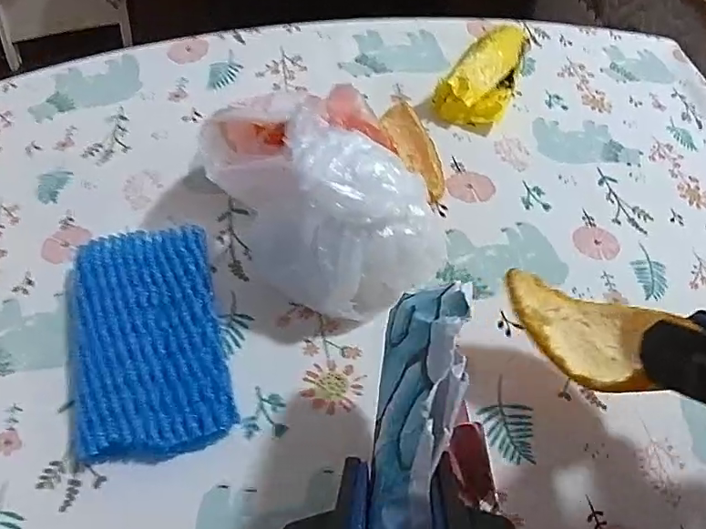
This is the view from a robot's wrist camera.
the bag near x=344, y=235 is the destination; in depth from the camera, the yellow wrapper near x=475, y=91 goes closer
Moving the sponge over to the bag near x=344, y=235 requires a horizontal shift in the frame to the right.
From the camera's view, relative to the bag near x=344, y=235, the yellow wrapper is on the right.
the on-screen vertical direction for getting the bag near x=344, y=235 to the yellow wrapper is up
the depth move for the sponge to reach the yellow wrapper, relative to the camera, is farther
